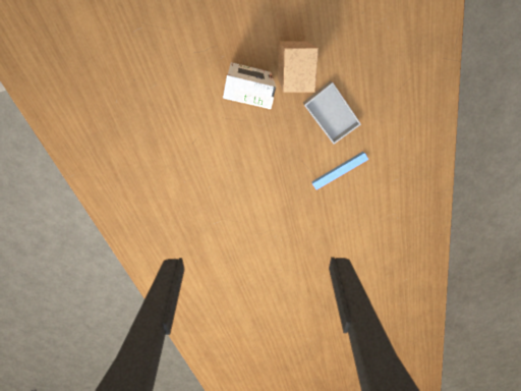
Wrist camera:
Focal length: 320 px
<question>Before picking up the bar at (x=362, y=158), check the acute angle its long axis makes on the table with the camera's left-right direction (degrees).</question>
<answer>35°</answer>
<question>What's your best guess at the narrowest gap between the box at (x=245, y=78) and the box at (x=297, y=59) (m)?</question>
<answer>0.010 m</answer>
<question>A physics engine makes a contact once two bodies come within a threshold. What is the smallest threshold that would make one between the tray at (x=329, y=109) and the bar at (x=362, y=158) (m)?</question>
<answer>0.045 m</answer>
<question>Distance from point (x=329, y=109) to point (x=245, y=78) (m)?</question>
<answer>0.162 m</answer>
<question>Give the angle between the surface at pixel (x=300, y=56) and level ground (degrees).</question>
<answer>0°</answer>
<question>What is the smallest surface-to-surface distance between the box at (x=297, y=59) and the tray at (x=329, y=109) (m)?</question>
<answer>0.026 m</answer>
